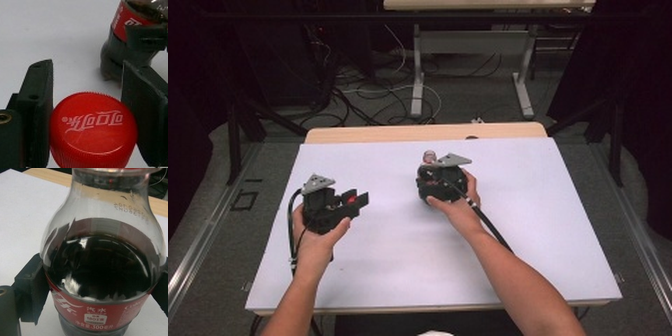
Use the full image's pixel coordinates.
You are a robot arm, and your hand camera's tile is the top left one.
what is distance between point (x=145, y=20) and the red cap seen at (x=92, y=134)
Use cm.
About 18.9 cm
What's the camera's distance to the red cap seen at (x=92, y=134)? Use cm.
About 8.7 cm
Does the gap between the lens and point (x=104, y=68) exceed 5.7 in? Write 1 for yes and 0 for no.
1
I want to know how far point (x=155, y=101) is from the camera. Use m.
About 0.085 m
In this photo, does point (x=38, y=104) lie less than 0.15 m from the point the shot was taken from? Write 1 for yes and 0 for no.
1
